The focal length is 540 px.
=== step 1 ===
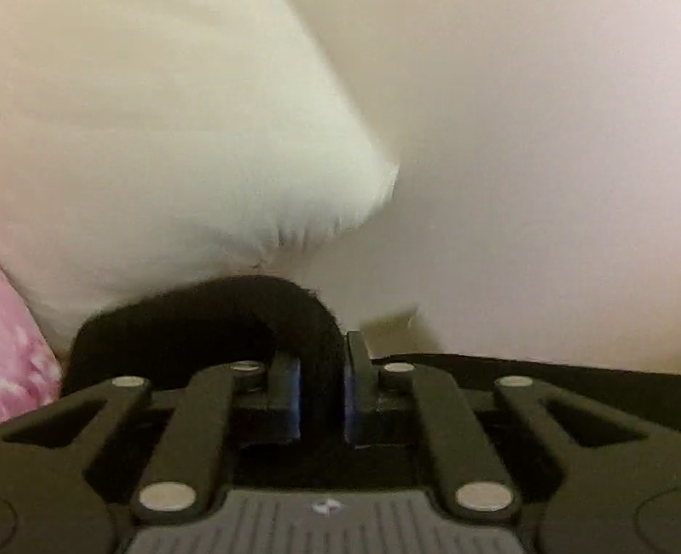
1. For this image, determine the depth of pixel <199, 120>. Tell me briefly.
Looking through the camera, pixel <199, 120> is about 35.0 cm away.
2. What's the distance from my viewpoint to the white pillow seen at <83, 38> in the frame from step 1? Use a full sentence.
From the lens, the white pillow seen at <83, 38> in the frame from step 1 is about 30.5 cm away.
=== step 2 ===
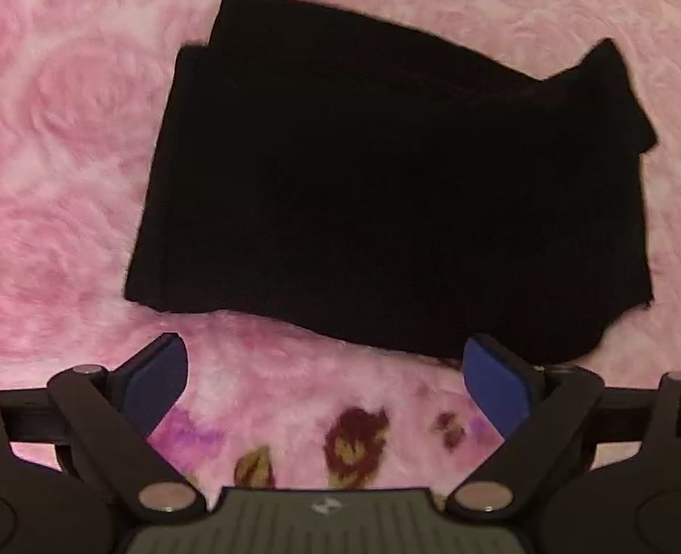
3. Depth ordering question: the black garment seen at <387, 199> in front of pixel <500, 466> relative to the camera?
No.
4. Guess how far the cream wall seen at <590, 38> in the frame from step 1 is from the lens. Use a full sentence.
From where the picture was taken, the cream wall seen at <590, 38> in the frame from step 1 is about 43.9 cm away.
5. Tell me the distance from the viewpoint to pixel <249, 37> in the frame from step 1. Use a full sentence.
From where the picture was taken, pixel <249, 37> in the frame from step 1 is about 34.9 cm away.
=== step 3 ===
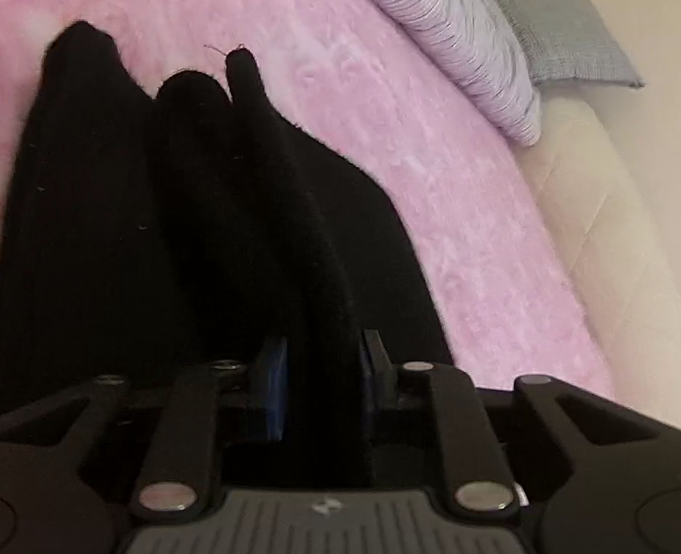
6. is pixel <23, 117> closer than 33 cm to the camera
Yes.
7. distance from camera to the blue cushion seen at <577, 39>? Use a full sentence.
The blue cushion seen at <577, 39> is at a depth of 127.6 cm.
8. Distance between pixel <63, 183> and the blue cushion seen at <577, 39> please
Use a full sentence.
The segment joining pixel <63, 183> and the blue cushion seen at <577, 39> has a length of 146.5 cm.
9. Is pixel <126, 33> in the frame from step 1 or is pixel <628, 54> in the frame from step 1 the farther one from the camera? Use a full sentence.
Of the pair pixel <126, 33> in the frame from step 1 and pixel <628, 54> in the frame from step 1, the one farther out is pixel <628, 54> in the frame from step 1.
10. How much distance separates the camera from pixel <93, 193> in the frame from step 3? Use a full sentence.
Looking through the camera, pixel <93, 193> in the frame from step 3 is about 18.2 cm away.
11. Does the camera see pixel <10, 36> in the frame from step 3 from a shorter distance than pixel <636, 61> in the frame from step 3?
Yes.
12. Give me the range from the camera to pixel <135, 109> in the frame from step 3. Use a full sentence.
From the lens, pixel <135, 109> in the frame from step 3 is about 21.4 cm away.
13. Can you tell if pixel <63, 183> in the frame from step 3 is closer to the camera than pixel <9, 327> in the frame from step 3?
No.
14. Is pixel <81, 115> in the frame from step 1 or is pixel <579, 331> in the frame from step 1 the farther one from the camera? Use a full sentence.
Of the pair pixel <81, 115> in the frame from step 1 and pixel <579, 331> in the frame from step 1, the one farther out is pixel <579, 331> in the frame from step 1.
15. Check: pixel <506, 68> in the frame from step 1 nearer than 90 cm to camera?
Yes.
